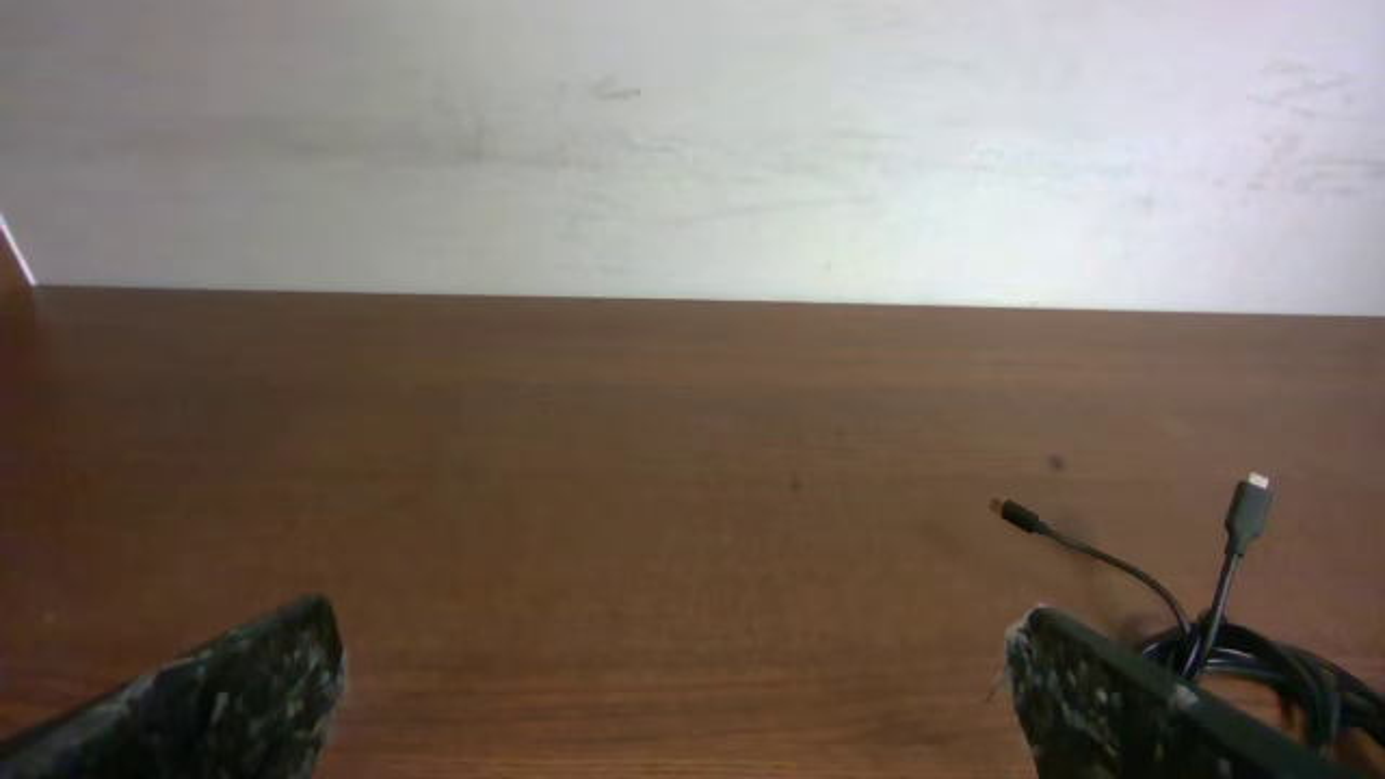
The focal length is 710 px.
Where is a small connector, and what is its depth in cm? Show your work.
Pixel: (1247, 511)
Edge pixels: (1236, 555), (1256, 475)
Apparent size = √((1256 − 1236)² + (555 − 475)²) = 82 px
Real size ≈ 3.7 cm
Distance = focal length × real size ÷ apparent size = 710 × 3.7 ÷ 82 = 32.0 cm
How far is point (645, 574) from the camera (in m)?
0.33
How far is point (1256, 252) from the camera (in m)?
0.62
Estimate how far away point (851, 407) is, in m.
0.48
